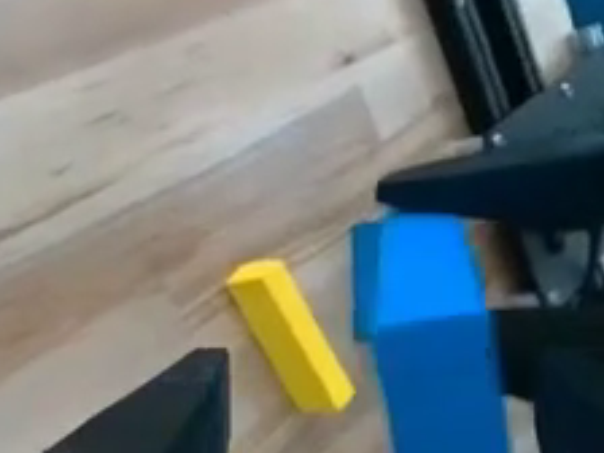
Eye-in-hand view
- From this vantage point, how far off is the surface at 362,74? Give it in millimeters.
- 482 mm
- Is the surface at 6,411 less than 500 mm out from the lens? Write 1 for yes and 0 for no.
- 1
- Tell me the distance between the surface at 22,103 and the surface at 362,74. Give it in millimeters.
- 208 mm
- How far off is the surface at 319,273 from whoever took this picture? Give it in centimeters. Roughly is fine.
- 43 cm
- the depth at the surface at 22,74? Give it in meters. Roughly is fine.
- 0.33 m
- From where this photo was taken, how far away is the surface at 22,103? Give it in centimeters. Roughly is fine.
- 33 cm
